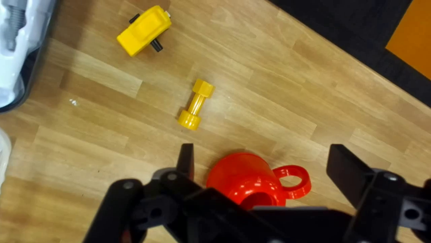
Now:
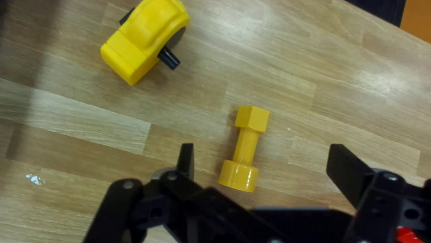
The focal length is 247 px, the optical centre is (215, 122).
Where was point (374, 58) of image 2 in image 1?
[299, 58]
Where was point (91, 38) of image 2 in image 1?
[111, 22]
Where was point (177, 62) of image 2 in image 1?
[161, 48]
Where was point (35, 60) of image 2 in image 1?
[77, 32]
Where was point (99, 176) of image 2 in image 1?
[109, 107]
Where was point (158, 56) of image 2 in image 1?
[150, 43]
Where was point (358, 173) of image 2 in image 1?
on the gripper
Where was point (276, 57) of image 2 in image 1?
[229, 49]
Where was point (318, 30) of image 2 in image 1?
[263, 34]
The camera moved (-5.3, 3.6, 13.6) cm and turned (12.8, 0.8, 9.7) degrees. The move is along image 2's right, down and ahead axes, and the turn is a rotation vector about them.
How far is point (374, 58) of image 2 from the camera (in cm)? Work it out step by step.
Same point in image 1: (299, 58)
Lens distortion: small
With the camera's turn undone = (299, 58) rotated by (-12.8, -0.8, -9.7) degrees = (285, 102)
Parallax in x = 285 - 374 = -89 px
Pixels from centre = 285 - 215 = 70 px
Depth = (focal length * move right - pixels from centre * move ahead) / parallax = (247 * (-5.3) - 70 * 13.6) / (-89) = (-1309.1 - 952) / (-89) = -2261.1 / (-89) = 25.4 cm
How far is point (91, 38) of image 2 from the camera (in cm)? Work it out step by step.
Same point in image 1: (111, 22)
Lens distortion: small
With the camera's turn undone = (111, 22) rotated by (-12.8, -0.8, -9.7) degrees = (103, 99)
Parallax in y = 99 - 38 = 61 px
Pixels from centre = 99 - 122 = -23 px
Depth = (focal length * move down - pixels from centre * move ahead) / parallax = (247 * 3.6 - (-23) * 13.6) / 61 = (889.2 - (-312.8)) / 61 = 1202 / 61 = 19.7 cm
